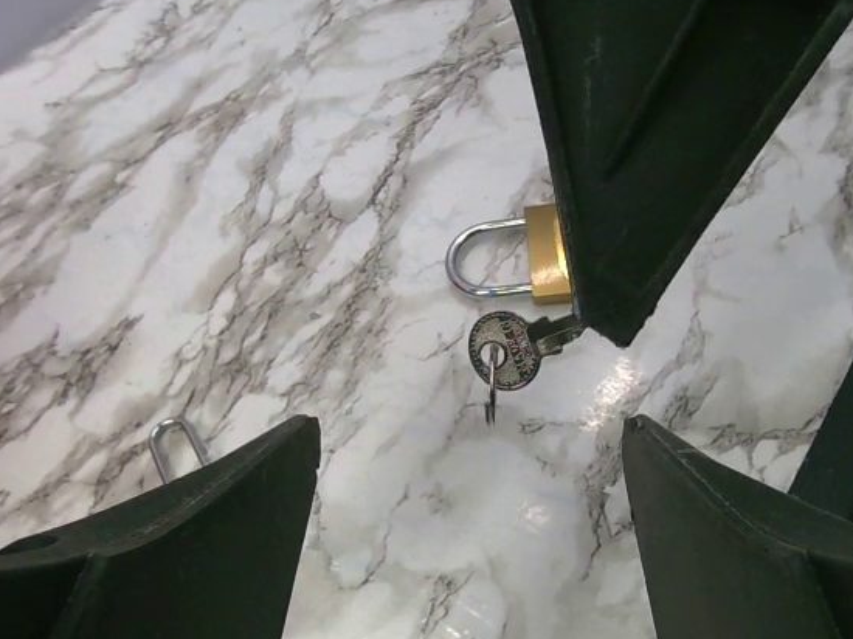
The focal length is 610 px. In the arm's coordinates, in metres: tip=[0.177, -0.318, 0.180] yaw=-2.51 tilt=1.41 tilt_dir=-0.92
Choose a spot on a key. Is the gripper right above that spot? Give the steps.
Key: at (520, 343)
Where the gripper would land: (528, 567)
Error right in the image: about 0.014 m
Error up in the image: about 0.018 m
Image right, in the arm's axes = (cos(yaw), sin(yaw)) = (cos(-2.51), sin(-2.51)) = (-0.807, -0.590)
Image up, in the arm's axes = (-sin(yaw), cos(yaw)) = (0.590, -0.807)
Move = error right * image right + error up * image up = 0.014 * (-0.807, -0.590) + 0.018 * (0.590, -0.807) = (-0.001, -0.023) m
Goal = tip + move = (0.177, -0.318) + (-0.001, -0.023) = (0.176, -0.341) m
Length of the move = sqrt((-0.001)^2 + (-0.023)^2) = 0.023 m
Lined up (within 0.02 m)? 0.023 >= 0.02, so no
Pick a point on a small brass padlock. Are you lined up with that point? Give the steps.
Small brass padlock: at (548, 286)
Where the gripper would land: (528, 567)
Error right in the image: about 0.017 m
Error up in the image: about 0.149 m
Image right, in the arm's axes = (cos(yaw), sin(yaw)) = (cos(-2.51), sin(-2.51)) = (-0.807, -0.590)
Image up, in the arm's axes = (-sin(yaw), cos(yaw)) = (0.590, -0.807)
Move = error right * image right + error up * image up = 0.017 * (-0.807, -0.590) + 0.149 * (0.590, -0.807) = (0.074, -0.130) m
Goal = tip + move = (0.177, -0.318) + (0.074, -0.130) = (0.251, -0.448) m
Length of the move = sqrt(0.074^2 + (-0.130)^2) = 0.150 m
Lined up (within 0.02 m)? 0.150 >= 0.02, so no
